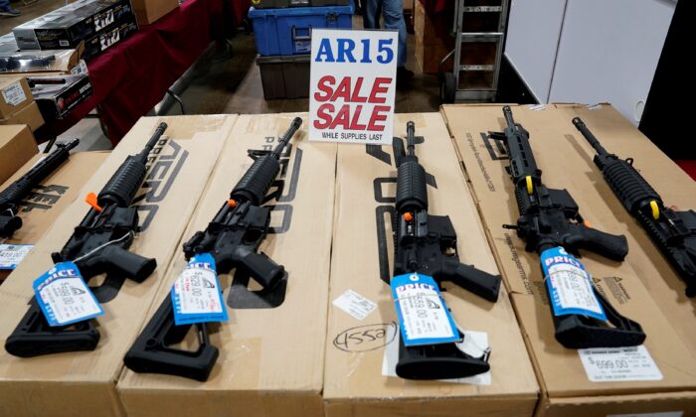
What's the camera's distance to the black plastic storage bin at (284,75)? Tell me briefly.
Looking through the camera, the black plastic storage bin at (284,75) is about 2.999 m away.

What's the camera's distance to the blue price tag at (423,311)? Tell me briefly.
Looking through the camera, the blue price tag at (423,311) is about 0.955 m away.

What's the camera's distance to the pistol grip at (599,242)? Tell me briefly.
Looking through the camera, the pistol grip at (599,242) is about 1.107 m away.

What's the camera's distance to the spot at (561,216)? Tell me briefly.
Looking through the camera, the spot at (561,216) is about 1.178 m away.

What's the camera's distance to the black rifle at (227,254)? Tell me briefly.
Looking through the camera, the black rifle at (227,254) is about 1.123 m away.

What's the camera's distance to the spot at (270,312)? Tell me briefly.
Looking through the camera, the spot at (270,312) is about 1.045 m away.

